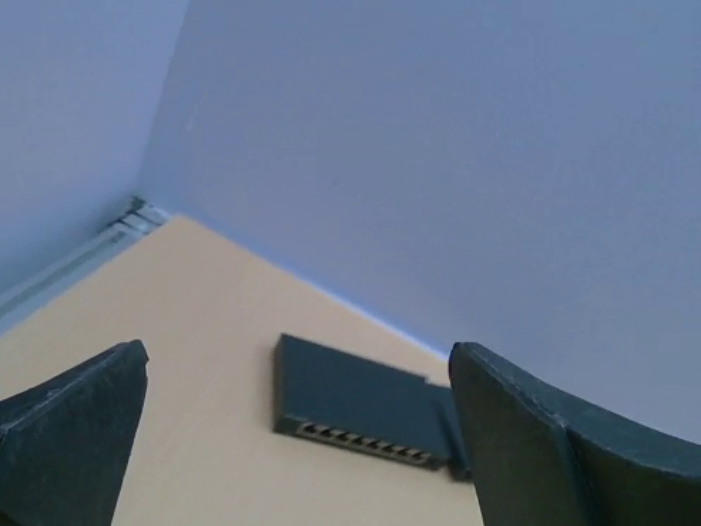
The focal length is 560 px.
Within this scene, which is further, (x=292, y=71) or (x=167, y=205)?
(x=167, y=205)

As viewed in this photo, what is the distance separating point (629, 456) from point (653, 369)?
63.9 cm

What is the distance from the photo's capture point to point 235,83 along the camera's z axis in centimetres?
58.9

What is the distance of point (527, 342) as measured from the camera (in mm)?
643

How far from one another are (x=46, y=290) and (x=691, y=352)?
651mm

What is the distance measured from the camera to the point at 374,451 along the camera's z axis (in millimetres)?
464

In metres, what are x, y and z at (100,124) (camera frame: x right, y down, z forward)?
(-0.233, -0.129, 0.512)

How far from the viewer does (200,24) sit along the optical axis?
57.1 cm

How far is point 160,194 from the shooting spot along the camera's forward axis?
2.149ft

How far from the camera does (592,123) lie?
54.3 centimetres

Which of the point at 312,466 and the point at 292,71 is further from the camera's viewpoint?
the point at 292,71

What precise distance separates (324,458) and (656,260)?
1.292 ft

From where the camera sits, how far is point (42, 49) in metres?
0.391

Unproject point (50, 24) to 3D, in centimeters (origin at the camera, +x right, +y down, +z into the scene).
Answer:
(-21.1, -16.8, 38.8)

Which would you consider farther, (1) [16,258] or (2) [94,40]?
(1) [16,258]

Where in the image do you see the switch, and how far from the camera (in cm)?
(359, 411), 47.2 cm

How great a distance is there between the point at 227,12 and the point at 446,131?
250 mm

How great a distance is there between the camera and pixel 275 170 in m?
0.619
